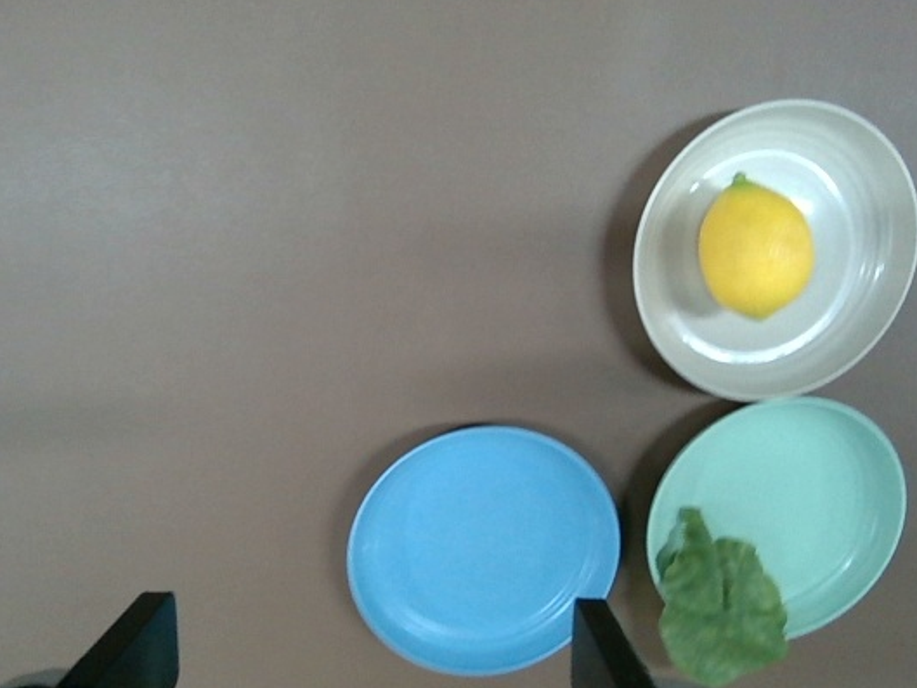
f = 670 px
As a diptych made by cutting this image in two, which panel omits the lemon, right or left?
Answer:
left
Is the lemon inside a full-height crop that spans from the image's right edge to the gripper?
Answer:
yes
